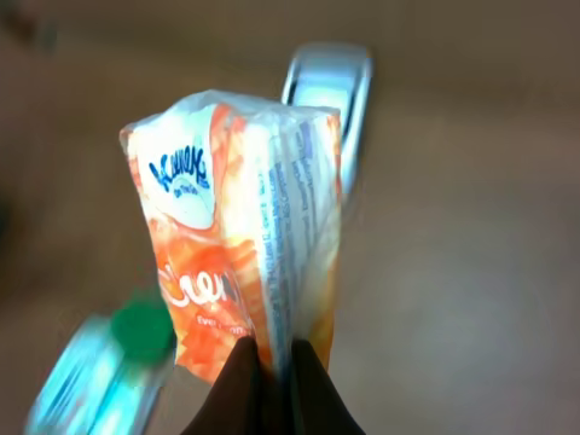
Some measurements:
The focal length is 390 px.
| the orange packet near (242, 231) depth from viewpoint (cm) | 8.0 |
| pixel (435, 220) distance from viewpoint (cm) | 44.0 |
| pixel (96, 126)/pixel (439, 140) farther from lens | pixel (96, 126) |
